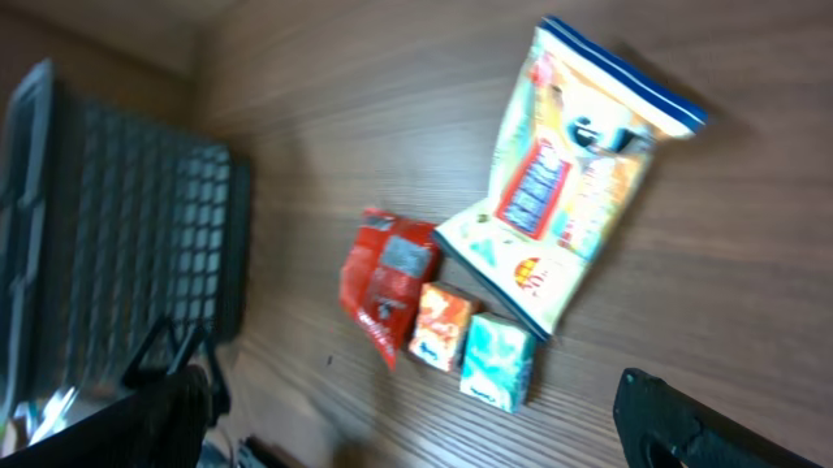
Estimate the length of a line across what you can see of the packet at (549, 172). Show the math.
Actual size ≈ 19.7 cm
Edges: (475, 276), (627, 65)
Apparent size = √((627 − 475)² + (276 − 65)²) = 260 px
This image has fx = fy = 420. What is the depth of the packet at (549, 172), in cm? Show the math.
Depth = focal length × actual size / apparent size = 420 × 19.7 / 260 = 31.8 cm
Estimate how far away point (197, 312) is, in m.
0.62
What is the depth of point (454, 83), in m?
0.45
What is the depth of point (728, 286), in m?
0.28
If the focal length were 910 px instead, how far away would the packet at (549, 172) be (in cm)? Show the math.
Depth = focal length × actual size / apparent size = 910 × 19.7 / 260 = 69.0 cm
